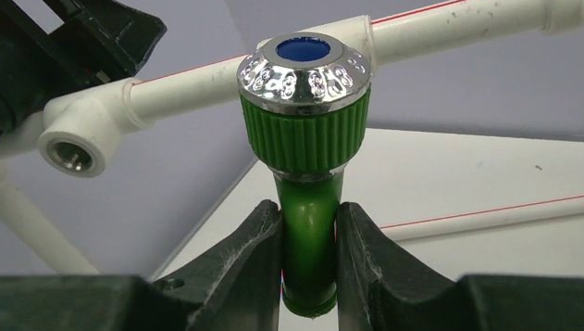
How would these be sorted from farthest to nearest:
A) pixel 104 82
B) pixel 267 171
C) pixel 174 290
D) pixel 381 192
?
pixel 267 171 > pixel 381 192 > pixel 104 82 > pixel 174 290

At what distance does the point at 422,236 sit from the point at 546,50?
329mm

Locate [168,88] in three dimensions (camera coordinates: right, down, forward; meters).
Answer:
(-0.074, -0.046, 0.245)

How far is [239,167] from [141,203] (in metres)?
0.25

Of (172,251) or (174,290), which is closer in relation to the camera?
(174,290)

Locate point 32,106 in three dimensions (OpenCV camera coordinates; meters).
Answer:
(-0.168, -0.039, 0.268)

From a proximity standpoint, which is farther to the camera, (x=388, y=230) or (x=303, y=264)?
(x=388, y=230)

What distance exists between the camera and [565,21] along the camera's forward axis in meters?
0.18

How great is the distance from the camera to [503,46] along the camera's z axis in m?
0.59

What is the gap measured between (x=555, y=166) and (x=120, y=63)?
0.60 m

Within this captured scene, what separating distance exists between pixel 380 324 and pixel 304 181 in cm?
6.0

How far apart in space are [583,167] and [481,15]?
0.51m

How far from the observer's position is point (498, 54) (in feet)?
1.97

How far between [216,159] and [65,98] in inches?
23.63

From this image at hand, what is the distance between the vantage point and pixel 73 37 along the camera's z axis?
0.866 ft

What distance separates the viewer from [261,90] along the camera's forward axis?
10.4 cm

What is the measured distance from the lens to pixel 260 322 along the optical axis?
93 mm

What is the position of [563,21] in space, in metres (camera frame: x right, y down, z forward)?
(0.130, -0.069, 0.182)

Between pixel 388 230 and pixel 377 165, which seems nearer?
pixel 388 230

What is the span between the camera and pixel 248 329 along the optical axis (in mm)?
77

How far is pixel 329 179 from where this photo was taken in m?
0.12

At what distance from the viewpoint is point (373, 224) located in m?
0.12

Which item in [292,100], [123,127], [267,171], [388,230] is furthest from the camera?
[267,171]
